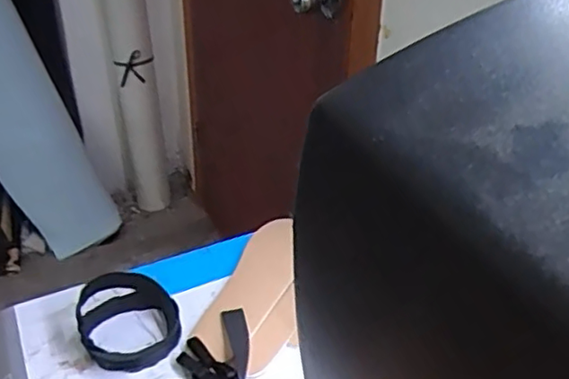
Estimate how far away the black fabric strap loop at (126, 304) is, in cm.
57.2
